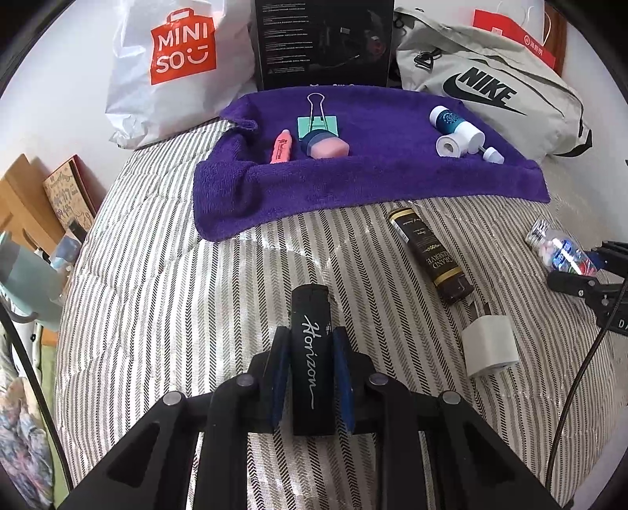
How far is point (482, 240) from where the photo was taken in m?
0.159

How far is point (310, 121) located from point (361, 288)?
0.605 ft

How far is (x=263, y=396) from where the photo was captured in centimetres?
7.2

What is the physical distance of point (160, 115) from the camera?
0.228m

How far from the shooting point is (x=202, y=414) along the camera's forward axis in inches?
2.48

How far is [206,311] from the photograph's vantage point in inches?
5.34

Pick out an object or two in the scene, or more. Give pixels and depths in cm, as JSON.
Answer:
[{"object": "black Horizon lighter", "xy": [312, 353], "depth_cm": 10.9}, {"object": "striped bed", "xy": [165, 298], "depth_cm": 14.2}, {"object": "purple terry towel", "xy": [385, 173], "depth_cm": 15.7}]

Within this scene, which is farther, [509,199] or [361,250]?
[509,199]

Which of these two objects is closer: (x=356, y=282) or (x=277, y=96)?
(x=356, y=282)

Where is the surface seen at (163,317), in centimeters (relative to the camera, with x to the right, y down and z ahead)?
(-9.6, 3.0, 13.3)

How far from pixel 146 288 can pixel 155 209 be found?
3.50 inches

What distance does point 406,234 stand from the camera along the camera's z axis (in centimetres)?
15.3

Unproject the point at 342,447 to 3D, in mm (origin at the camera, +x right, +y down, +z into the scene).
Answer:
(15, 86, 95)

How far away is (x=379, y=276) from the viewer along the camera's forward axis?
5.71 inches

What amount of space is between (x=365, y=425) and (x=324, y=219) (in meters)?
0.138

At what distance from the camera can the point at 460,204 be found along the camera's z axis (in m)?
0.179

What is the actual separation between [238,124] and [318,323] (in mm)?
196
